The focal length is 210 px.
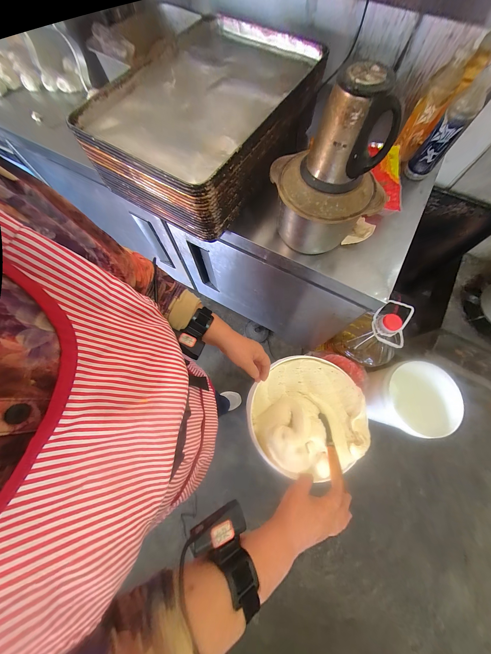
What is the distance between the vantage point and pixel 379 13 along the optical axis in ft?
2.200

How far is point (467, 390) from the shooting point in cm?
122.2

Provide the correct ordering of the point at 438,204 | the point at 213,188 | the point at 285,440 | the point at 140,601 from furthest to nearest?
the point at 438,204
the point at 285,440
the point at 213,188
the point at 140,601

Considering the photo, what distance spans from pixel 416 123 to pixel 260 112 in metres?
0.453

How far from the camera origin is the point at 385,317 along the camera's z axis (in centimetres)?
84.2

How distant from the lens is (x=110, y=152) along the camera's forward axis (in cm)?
46.7

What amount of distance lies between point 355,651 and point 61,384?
5.441 ft

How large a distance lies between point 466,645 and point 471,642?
24 millimetres

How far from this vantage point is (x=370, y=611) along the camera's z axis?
93.0 centimetres

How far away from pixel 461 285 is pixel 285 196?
1.119 m

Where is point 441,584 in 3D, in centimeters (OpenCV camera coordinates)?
(89.3, 117.3, 96.5)

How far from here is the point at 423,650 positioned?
899 mm

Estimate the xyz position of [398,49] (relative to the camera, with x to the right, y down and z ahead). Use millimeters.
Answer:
(522, -950, 725)

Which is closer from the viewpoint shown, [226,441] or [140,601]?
[140,601]

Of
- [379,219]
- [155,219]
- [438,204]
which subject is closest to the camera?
[379,219]

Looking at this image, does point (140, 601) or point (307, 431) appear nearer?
point (140, 601)

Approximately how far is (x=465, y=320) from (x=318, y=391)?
904mm

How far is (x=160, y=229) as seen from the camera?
80.6 centimetres

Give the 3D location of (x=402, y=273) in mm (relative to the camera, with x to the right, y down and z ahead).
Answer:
(945, -321, 1275)

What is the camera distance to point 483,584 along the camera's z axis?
933mm

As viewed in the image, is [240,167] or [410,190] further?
[410,190]

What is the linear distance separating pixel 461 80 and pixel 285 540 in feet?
3.534

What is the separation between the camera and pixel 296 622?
92.6cm
